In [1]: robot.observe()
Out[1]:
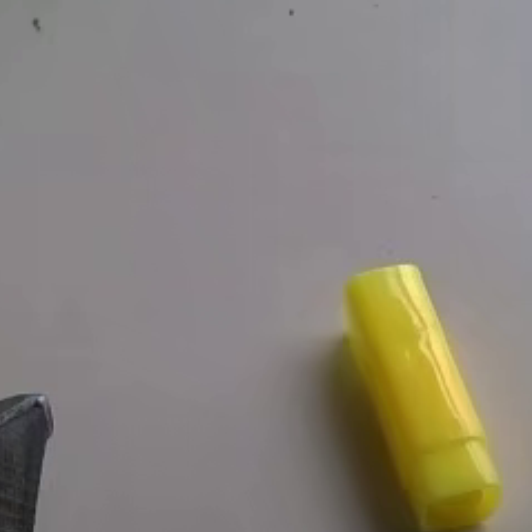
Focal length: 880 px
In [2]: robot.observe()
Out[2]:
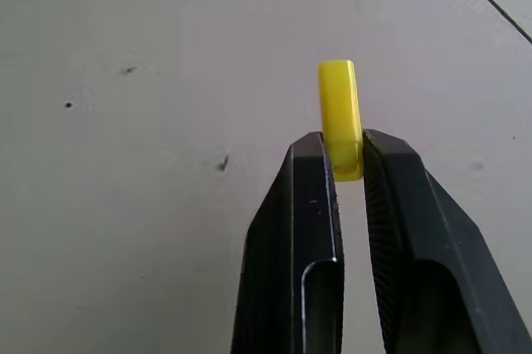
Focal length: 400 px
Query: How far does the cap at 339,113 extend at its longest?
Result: Approximately 3.1cm.
